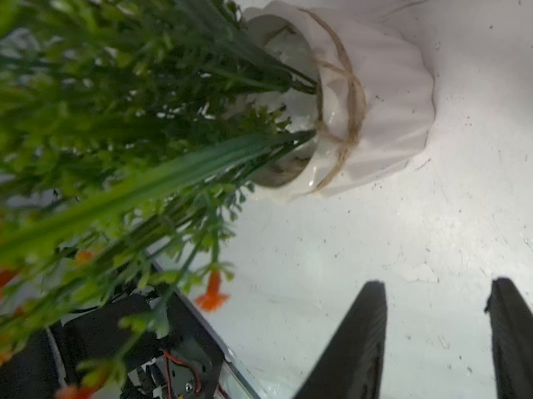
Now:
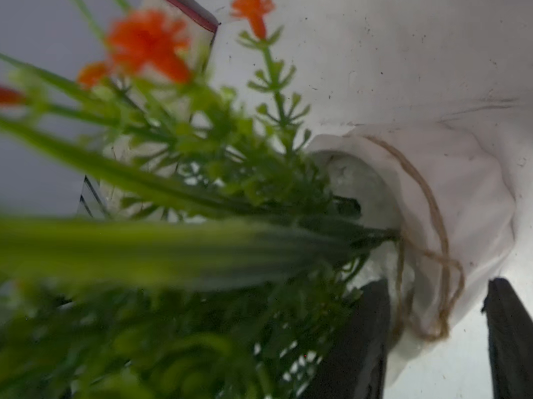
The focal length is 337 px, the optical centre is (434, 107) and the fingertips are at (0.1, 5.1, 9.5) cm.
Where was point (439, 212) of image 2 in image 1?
[345, 52]
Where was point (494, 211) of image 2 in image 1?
[407, 75]
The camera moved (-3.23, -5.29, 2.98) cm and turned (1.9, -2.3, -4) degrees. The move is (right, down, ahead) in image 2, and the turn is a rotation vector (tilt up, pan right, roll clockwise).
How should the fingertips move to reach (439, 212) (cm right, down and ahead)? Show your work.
Match in image 1: (345, 52)
Lens distortion: small, but non-square pixels can throw off triangulation
Depth ≈ 11.5 cm
Right of the camera ≈ 0.2 cm
Down from the camera ≈ 3.4 cm
Offset = (right, down, depth) - fingertips = (0.2, 3.4, 11.5) - (0.1, 5.1, 9.5) = (0.1, -1.7, 2.0) cm
Between the fingers? no
